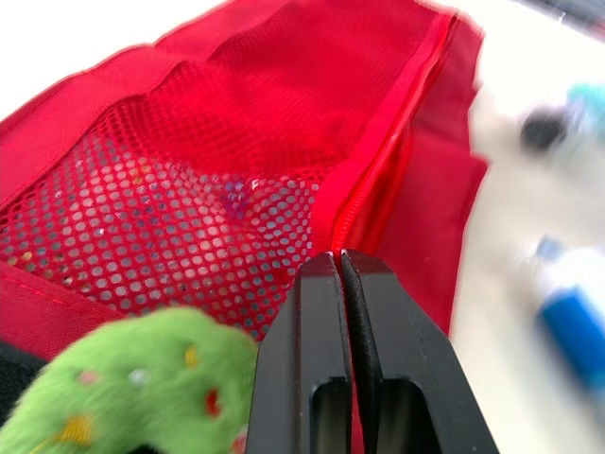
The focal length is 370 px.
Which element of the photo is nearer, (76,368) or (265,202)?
(76,368)

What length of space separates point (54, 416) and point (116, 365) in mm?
14

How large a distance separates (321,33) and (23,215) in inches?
7.14

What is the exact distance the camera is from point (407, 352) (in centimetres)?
6.0

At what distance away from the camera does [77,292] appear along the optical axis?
0.355 ft

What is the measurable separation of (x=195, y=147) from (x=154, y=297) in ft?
0.20

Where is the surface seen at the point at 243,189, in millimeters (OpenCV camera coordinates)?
(-23, -15, 138)

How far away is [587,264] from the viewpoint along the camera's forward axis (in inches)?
7.21

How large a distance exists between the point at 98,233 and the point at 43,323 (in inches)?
1.20

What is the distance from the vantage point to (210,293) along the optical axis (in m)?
0.12

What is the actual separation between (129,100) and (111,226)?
58 millimetres

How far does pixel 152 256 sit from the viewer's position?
0.12m

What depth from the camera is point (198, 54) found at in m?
0.18

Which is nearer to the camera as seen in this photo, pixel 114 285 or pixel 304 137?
pixel 114 285

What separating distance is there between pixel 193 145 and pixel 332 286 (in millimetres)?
98

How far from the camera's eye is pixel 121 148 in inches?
5.32

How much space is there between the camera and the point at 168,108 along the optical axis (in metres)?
0.15

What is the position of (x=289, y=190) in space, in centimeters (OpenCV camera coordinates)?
(-0.6, -1.5, 13.9)

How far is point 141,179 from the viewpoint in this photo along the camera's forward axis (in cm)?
13.1

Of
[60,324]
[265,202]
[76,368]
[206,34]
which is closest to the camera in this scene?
[76,368]

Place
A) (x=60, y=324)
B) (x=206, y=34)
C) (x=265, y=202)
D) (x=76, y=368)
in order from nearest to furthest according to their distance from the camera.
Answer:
(x=76, y=368)
(x=60, y=324)
(x=265, y=202)
(x=206, y=34)

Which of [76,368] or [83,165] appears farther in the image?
[83,165]

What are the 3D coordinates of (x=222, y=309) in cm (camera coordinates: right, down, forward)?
(-2.6, 2.5, 11.7)
